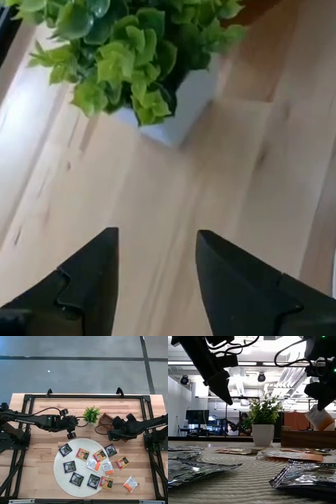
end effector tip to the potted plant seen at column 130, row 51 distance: 3.3 in.
